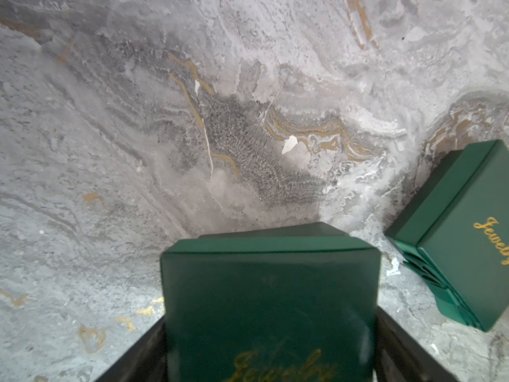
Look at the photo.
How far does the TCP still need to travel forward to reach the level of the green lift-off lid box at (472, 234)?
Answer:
0.042 m
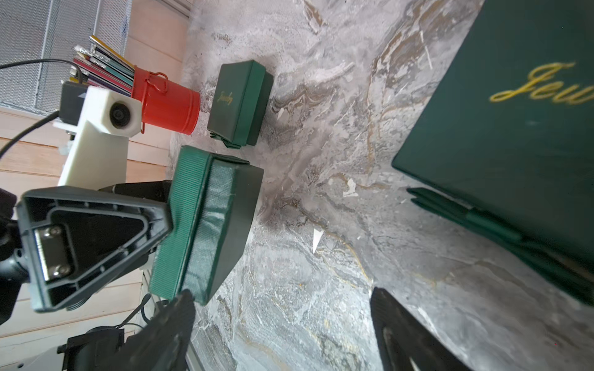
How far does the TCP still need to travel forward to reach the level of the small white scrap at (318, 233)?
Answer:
0.076 m
